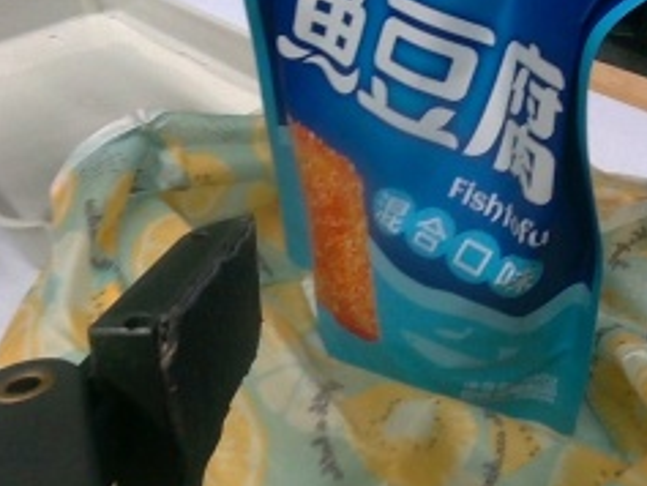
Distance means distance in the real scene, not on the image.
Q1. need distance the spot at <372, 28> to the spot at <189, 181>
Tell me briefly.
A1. That's roughly 11.1 cm.

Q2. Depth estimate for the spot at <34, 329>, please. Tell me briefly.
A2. Maybe 19.2 cm.

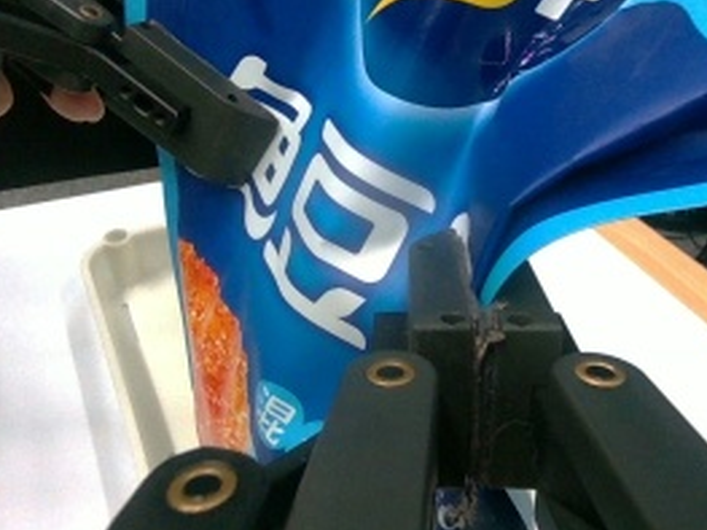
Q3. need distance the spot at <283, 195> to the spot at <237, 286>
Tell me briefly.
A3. That's roughly 2.9 cm.

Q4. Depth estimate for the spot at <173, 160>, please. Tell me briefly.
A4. Maybe 15.0 cm.

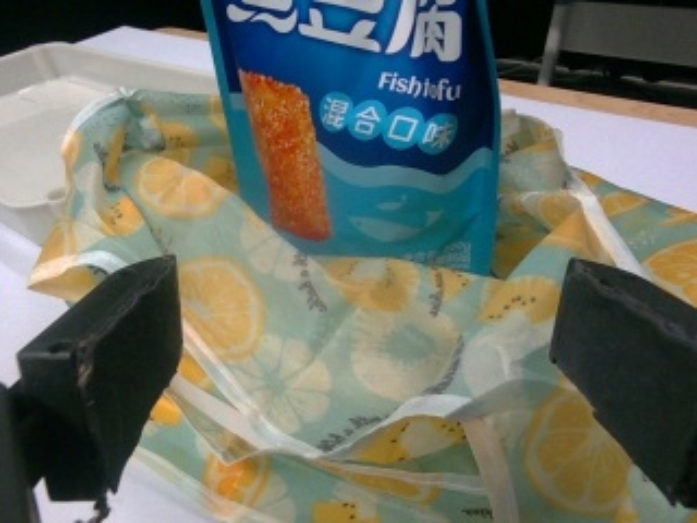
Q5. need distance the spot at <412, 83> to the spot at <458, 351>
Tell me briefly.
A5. That's roughly 10.4 cm.

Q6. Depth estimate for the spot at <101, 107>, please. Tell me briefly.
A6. Maybe 22.0 cm.

